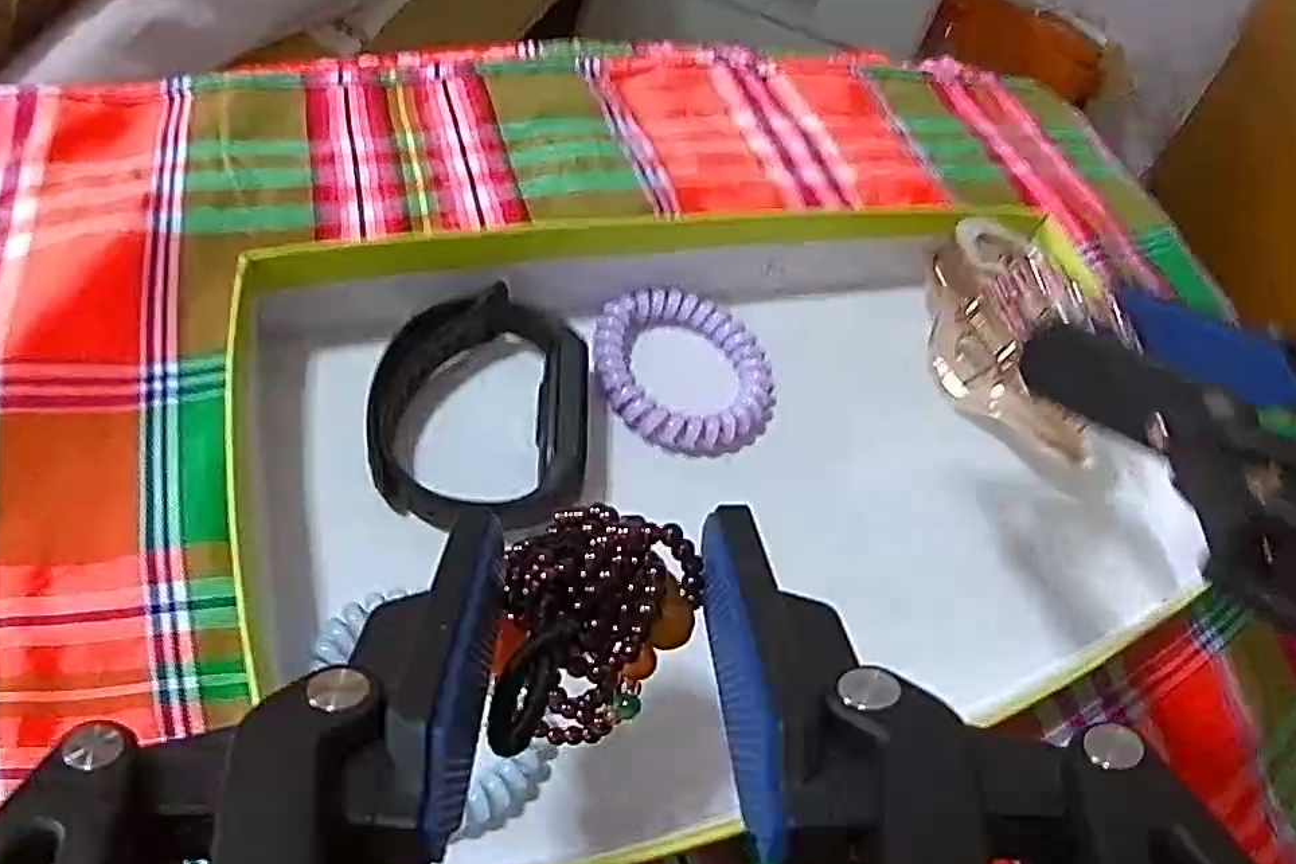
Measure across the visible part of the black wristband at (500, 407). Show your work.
True size ≈ 5.2 cm
Opposite edges: (367, 405), (586, 409)
Size in the image = sqrt((586 - 367)^2 + (409 - 405)^2) = 219 px
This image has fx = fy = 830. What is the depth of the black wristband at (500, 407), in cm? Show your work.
Distance from the camera = focal length * true size / size in the image = 830 * 5.2 / 219 = 19.7 cm
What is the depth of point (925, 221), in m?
0.263
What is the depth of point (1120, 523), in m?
0.233
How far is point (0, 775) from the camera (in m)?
0.123
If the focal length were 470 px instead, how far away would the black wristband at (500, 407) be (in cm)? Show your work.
Distance from the camera = focal length * true size / size in the image = 470 * 5.2 / 219 = 11.2 cm
